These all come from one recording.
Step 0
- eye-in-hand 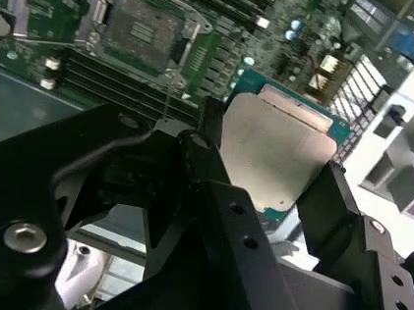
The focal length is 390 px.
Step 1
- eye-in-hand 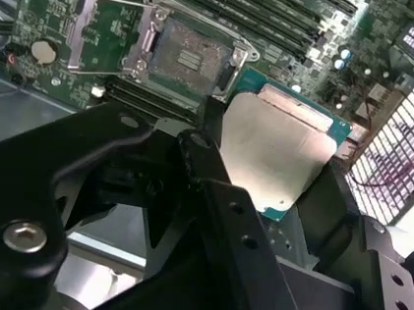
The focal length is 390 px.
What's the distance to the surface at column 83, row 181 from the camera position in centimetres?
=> 9.2
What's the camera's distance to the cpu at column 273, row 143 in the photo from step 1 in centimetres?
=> 14.1
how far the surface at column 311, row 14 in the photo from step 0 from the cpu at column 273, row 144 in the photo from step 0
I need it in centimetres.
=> 21.9
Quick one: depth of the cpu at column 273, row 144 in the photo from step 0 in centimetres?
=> 14.2
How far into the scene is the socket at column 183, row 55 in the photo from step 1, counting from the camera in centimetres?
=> 33.3
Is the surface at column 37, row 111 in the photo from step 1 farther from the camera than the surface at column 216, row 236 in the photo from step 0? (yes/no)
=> yes
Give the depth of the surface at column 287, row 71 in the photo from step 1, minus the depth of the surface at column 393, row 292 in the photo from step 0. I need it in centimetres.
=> 24.8
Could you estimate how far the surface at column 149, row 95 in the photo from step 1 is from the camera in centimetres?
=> 35.6
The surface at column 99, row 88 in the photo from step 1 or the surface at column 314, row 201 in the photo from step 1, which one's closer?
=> surface at column 314, row 201 in the photo from step 1
